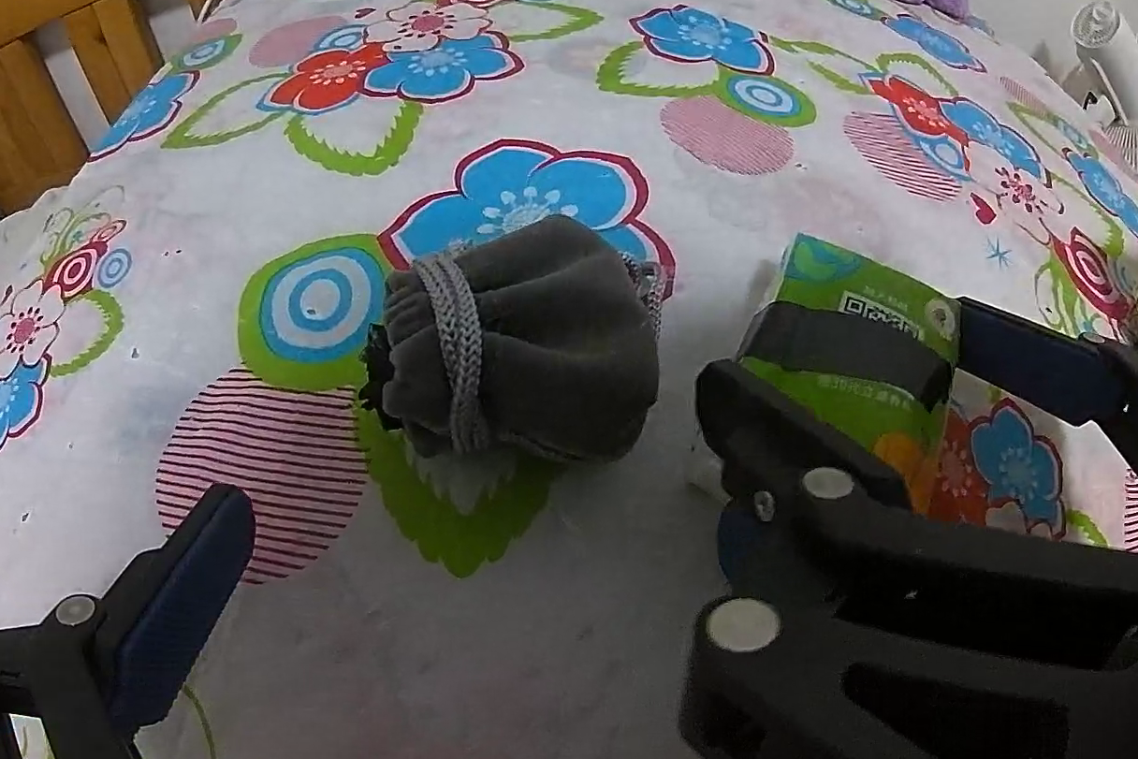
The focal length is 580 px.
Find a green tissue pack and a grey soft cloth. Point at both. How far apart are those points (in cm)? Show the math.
Green tissue pack: at (880, 385), depth ~ 9.9 cm
Grey soft cloth: at (547, 334), depth ~ 10.8 cm
Offset in the image plane ~ 7.1 cm
Depth offset = 10.8 - 9.9 = 0.9 cm
Straight-line distance = sqrt(offset in the image plane**2 + depth offset**2) = sqrt(7.1**2 + 0.9**2) = 7.2 cm
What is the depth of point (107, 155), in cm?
23.4
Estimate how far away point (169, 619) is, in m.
0.073
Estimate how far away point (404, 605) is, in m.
0.108
